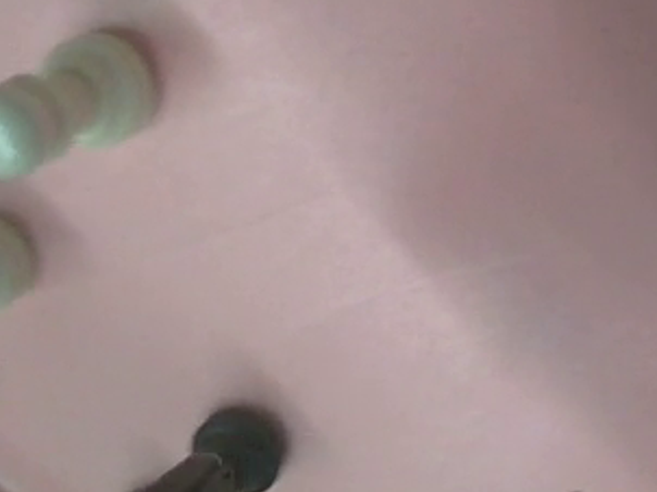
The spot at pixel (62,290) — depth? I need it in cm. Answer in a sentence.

The spot at pixel (62,290) is at a depth of 14.9 centimeters.

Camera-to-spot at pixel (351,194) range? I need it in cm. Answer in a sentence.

The z-distance from the camera to the spot at pixel (351,194) is 12.5 centimeters.

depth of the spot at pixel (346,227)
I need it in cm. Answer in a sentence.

The camera's distance to the spot at pixel (346,227) comes out to 12.7 centimeters.

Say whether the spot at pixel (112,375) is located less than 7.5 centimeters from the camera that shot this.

No.

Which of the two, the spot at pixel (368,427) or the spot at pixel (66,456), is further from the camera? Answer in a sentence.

When the spot at pixel (368,427) and the spot at pixel (66,456) are compared by camera distance, the farther is the spot at pixel (66,456).

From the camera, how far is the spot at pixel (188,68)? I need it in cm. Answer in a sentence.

The spot at pixel (188,68) sits 12.5 centimeters from the camera.

